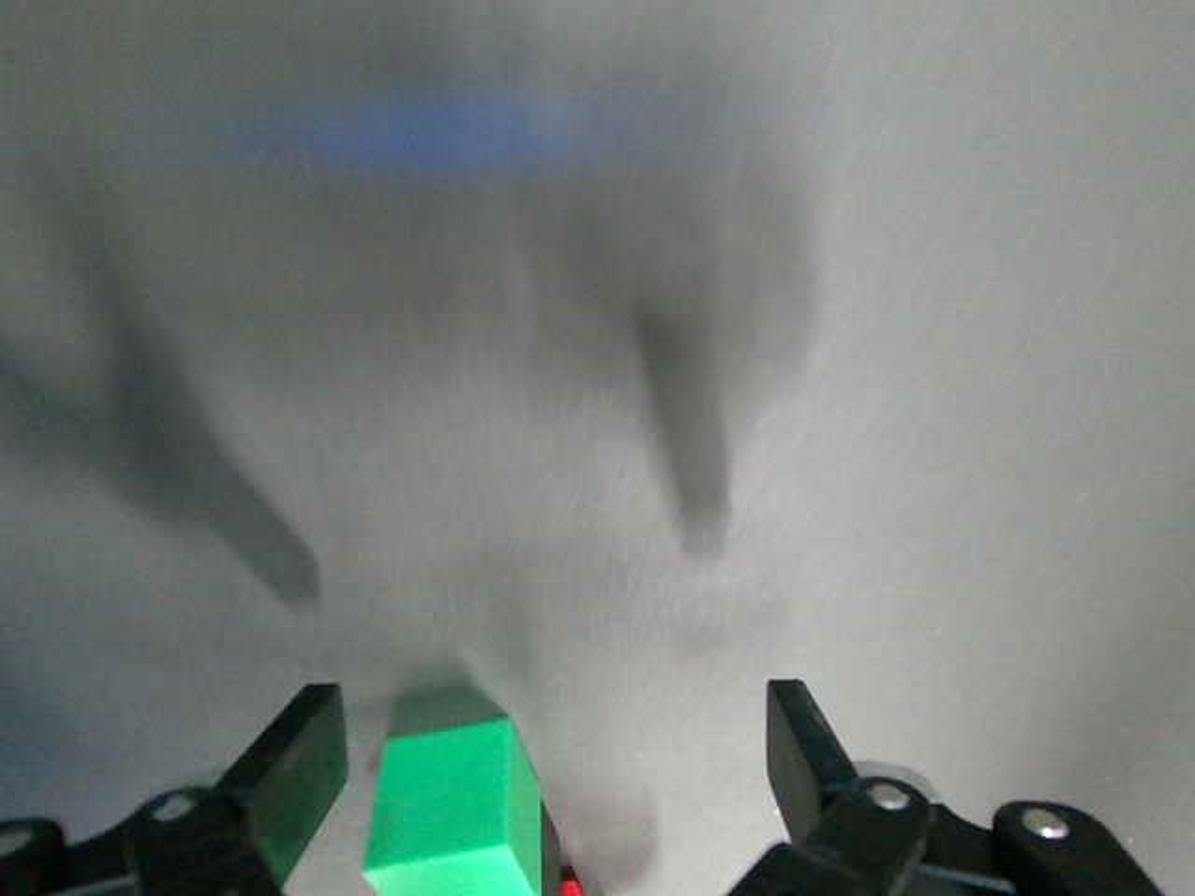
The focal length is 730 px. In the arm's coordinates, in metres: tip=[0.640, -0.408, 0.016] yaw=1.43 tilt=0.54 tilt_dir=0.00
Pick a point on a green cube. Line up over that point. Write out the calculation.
Green cube: pixel (458, 831)
Going straight down, the gripper lands at: (554, 660)
Gap right in the picture ≈ -0.025 m
Gap up in the picture ≈ -0.024 m
Picture right, in the arm's axes = (cos(yaw), sin(yaw)) = (cos(1.43), sin(1.43)) = (0.140, 0.990)
Picture up, in the arm's axes = (-sin(yaw), cos(yaw)) = (-0.990, 0.140)
Move = gap right × picture right + gap up × picture up = -0.025 × (0.140, 0.990) + (-0.024) × (-0.990, 0.140) = (0.020, -0.028) m
Goal = tip + move = (0.640, -0.408) + (0.020, -0.028) = (0.660, -0.436) m
Length of the move = √(0.020² + (-0.028)²) = 0.034 m
Lined up before moving (within 0.02 m)? 0.034 ≥ 0.02, so no
